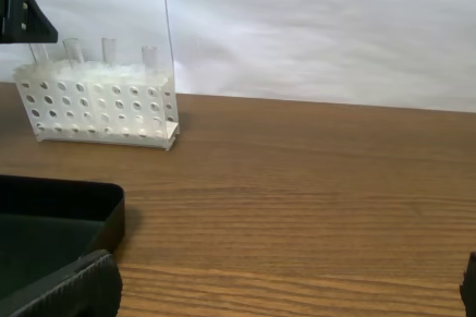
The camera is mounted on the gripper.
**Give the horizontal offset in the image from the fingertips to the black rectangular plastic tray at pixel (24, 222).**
For the fingers to line up with the black rectangular plastic tray at pixel (24, 222), the hand should shift 0.264 meters left.

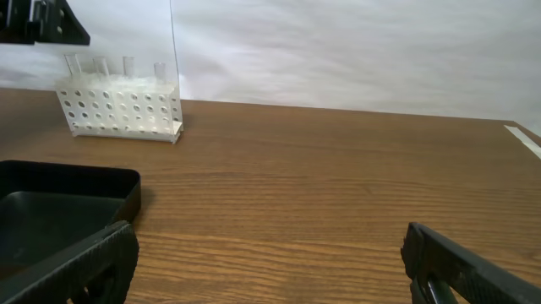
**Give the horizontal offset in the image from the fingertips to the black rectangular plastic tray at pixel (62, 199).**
For the fingers to line up with the black rectangular plastic tray at pixel (62, 199), the hand should shift 0.264 meters left.

